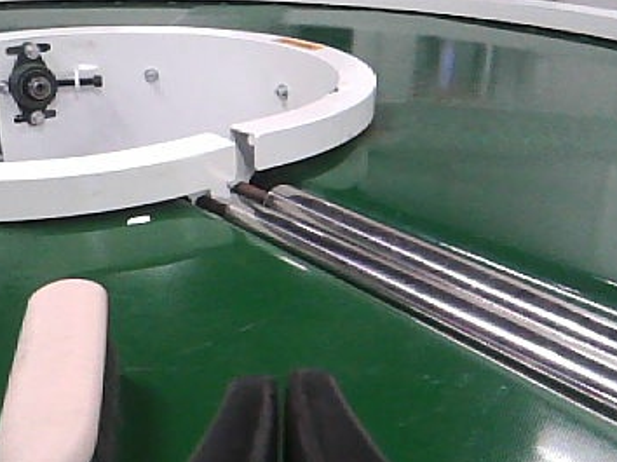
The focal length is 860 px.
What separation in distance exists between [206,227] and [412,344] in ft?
0.68

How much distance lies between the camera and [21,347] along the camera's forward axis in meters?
0.37

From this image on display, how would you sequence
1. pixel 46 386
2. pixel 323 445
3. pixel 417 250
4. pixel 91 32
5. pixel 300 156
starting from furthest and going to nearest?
pixel 91 32 > pixel 300 156 > pixel 417 250 > pixel 46 386 > pixel 323 445

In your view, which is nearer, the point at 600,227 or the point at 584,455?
the point at 584,455

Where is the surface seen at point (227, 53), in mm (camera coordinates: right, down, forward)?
(-105, -232, 1115)

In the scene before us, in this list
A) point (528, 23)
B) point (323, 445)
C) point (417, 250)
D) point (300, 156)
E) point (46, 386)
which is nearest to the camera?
point (323, 445)

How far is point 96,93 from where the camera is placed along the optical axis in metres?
1.14

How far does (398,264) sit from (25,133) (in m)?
0.70

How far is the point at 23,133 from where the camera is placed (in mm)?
1114

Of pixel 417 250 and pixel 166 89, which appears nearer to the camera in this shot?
pixel 417 250

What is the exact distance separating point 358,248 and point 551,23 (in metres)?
0.92

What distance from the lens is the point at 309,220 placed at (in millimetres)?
648

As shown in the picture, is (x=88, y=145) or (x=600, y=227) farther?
(x=88, y=145)

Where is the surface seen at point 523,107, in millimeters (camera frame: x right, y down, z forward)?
(238, -137, 964)

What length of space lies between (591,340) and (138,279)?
10.81 inches

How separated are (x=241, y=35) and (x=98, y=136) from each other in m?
0.24

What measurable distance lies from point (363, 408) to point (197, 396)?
0.272ft

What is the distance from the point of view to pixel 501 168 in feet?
2.53

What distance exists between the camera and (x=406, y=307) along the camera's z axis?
52.7 cm

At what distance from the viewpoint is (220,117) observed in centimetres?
112.7

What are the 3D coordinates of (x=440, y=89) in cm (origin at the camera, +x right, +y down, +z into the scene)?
(15.7, -16.9, 103.5)

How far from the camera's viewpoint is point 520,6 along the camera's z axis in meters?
1.43

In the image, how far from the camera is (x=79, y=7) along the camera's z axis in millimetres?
1575
